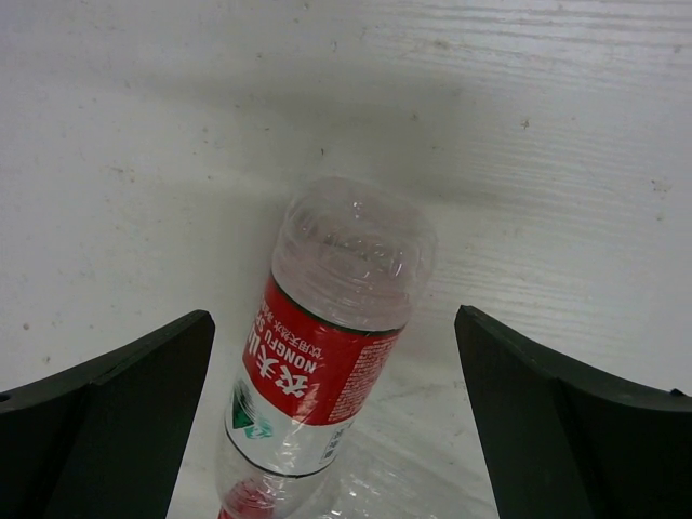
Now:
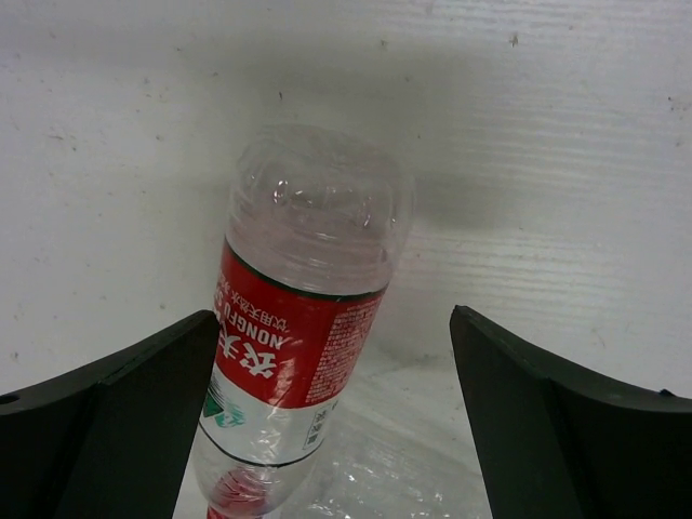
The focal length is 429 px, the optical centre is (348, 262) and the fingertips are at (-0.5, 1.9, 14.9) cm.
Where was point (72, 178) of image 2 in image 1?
[127, 206]
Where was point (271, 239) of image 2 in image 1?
[313, 279]
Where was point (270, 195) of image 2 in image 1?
[314, 241]
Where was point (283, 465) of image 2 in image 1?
[301, 476]
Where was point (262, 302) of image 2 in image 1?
[301, 332]
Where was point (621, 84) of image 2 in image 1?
[613, 166]
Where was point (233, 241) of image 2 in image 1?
[279, 278]
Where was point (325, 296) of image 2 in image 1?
[357, 331]
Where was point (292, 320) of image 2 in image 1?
[326, 349]
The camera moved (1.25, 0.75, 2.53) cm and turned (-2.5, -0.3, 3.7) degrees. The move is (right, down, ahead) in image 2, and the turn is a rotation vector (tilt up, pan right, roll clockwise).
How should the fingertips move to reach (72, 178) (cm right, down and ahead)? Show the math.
Same point in image 1: (127, 206)
Lens distortion: small
Corrected for the turn = (127, 206) rotated by (2.5, 0.3, -3.7) degrees = (125, 201)
Shift in x = 125 - 72 = 53 px
Pixels from centre = 125 - 348 = -223 px
Depth = (focal length × move right - pixels from centre × move ahead) / shift = (429 × 1.25 - (-223) × 2.53) / 53 = (536.25 - (-564.19)) / 53 = 1100.44 / 53 = 20.8 cm
Right of the camera = (x - centre x) × depth / focal length = (72 - 348) × 20.8 / 429 = -13.4 cm
Down from the camera = (y - centre y) × depth / focal length = (178 - 262) × 20.8 / 429 = -4.1 cm
Offset = (right, down, depth) - fingertips = (-13.4, -4.1, 20.8) - (-0.5, 1.9, 14.9) = (-12.9, -6.0, 5.9) cm
Between the fingers? no
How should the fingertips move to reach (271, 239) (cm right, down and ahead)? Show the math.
Same point in image 1: (313, 279)
Lens distortion: small
Corrected for the turn = (313, 279) rotated by (2.5, 0.3, -3.7) degrees = (316, 262)
Shift in x = 316 - 271 = 45 px
Pixels from centre = 316 - 348 = -32 px
Depth = (focal length × move right - pixels from centre × move ahead) / shift = (429 × 1.25 - (-32) × 2.53) / 45 = (536.25 - (-80.96)) / 45 = 617.21 / 45 = 13.7 cm
Right of the camera = (x - centre x) × depth / focal length = (271 - 348) × 13.7 / 429 = -2.5 cm
Down from the camera = (y - centre y) × depth / focal length = (239 - 262) × 13.7 / 429 = -0.7 cm
Offset = (right, down, depth) - fingertips = (-2.5, -0.7, 13.7) - (-0.5, 1.9, 14.9) = (-2.0, -2.6, -1.2) cm
Between the fingers? no
